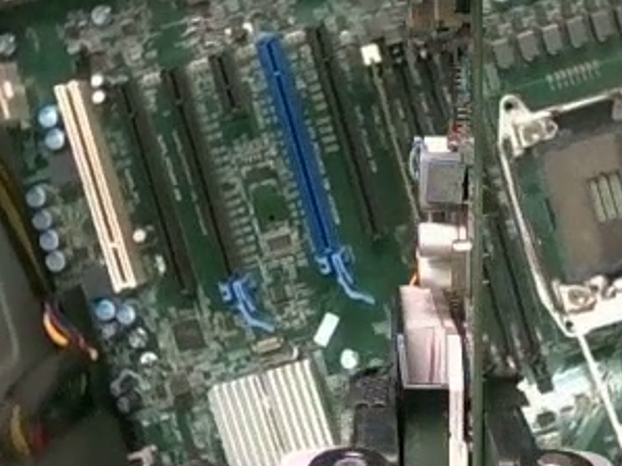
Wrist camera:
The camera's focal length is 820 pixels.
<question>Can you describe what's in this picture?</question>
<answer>It's a close view of green circuit boards with a row of black, blue and cream expansion slots, a ribbed pale metal heatsink, small blue-topped capacitors, and a metal-framed square socket on the right.</answer>
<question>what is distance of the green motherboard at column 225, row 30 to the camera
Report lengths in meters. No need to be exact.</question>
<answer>0.33</answer>
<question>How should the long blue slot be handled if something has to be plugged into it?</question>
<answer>Line the card up straight with the slot and press it in gently and evenly, without forcing the blue latch at its end.</answer>
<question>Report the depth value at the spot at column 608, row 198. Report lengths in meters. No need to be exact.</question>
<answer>0.33</answer>
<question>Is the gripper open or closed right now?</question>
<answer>I can't tell, because the gripper's fingers aren't clearly visible in this view.</answer>
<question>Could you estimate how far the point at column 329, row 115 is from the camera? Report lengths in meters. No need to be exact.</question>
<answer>0.33</answer>
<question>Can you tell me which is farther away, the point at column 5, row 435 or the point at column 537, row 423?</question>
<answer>point at column 537, row 423</answer>
